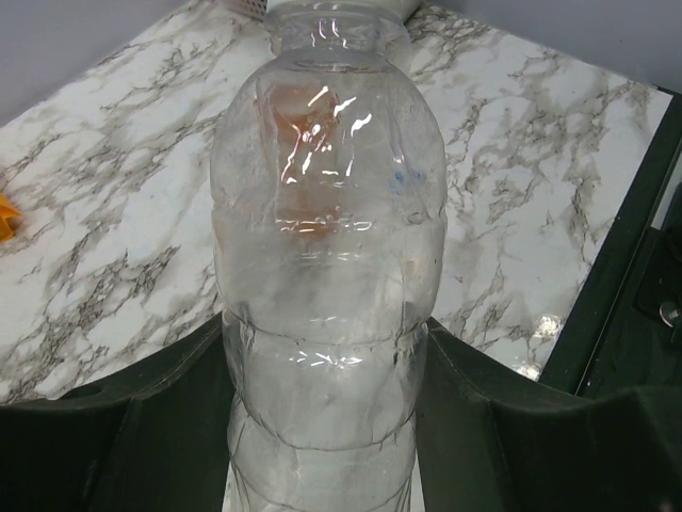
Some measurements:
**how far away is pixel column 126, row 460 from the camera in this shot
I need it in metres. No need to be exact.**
~0.06 m

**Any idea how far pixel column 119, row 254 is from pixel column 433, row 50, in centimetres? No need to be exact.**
~51 cm

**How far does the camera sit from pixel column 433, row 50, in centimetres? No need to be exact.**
~61 cm

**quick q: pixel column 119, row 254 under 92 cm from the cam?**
yes

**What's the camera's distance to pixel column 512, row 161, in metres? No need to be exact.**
~0.51 m

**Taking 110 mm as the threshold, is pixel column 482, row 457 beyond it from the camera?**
no

